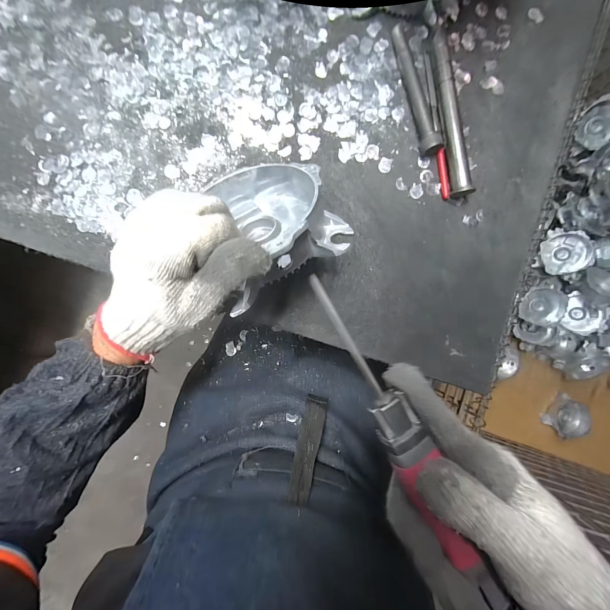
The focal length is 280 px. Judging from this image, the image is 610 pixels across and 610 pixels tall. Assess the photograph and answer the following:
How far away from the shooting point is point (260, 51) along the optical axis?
318 millimetres

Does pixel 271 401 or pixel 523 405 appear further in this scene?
pixel 523 405

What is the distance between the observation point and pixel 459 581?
16.9 centimetres

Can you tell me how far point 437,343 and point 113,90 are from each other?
463mm

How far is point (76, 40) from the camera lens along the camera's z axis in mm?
306

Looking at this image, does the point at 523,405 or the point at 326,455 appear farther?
the point at 523,405

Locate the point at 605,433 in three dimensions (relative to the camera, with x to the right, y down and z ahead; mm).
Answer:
(1263, 541, 1161)

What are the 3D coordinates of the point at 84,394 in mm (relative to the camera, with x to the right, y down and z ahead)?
(-168, 68, 210)

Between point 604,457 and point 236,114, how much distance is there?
1.811 m

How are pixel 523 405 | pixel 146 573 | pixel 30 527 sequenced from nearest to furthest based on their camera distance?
pixel 146 573 < pixel 30 527 < pixel 523 405

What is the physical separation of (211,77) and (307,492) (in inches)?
17.99

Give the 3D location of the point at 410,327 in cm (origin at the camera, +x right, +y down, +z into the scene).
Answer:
(12.2, 2.6, 32.0)

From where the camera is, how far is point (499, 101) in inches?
13.24

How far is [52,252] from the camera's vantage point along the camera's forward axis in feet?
0.977

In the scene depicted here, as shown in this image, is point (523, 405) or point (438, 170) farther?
point (523, 405)

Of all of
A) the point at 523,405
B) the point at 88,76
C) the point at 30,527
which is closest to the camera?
the point at 30,527

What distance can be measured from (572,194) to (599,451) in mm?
1093

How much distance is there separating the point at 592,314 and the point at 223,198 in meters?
1.198

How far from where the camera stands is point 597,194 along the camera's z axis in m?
0.824

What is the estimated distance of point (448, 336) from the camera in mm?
321

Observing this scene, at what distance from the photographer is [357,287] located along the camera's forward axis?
1.040 ft

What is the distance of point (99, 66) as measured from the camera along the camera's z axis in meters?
0.307

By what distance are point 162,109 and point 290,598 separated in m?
0.449
